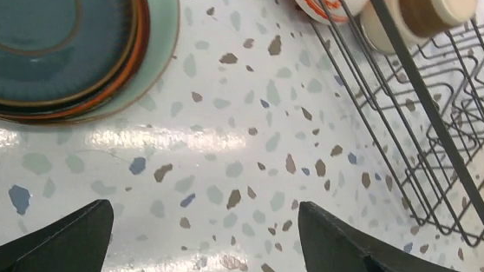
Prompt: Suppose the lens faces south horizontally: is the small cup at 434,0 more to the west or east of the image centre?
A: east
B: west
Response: B

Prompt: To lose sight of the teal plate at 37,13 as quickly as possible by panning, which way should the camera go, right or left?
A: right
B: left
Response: A

